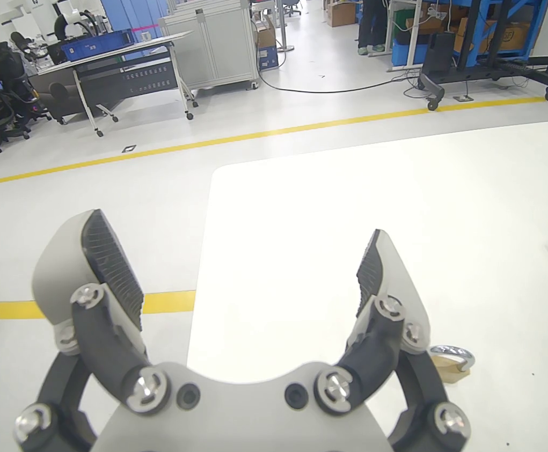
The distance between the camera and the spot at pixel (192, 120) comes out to 2.54 m.
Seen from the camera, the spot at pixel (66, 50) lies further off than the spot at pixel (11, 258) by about 0.75 m.
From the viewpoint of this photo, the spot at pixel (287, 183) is 0.45 m away.
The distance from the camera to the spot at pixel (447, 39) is 1.88 m.
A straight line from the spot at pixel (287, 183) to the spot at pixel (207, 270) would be 0.21 m long.
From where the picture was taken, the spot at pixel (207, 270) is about 0.35 m away.
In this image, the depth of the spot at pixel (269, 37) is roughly 3.15 m.
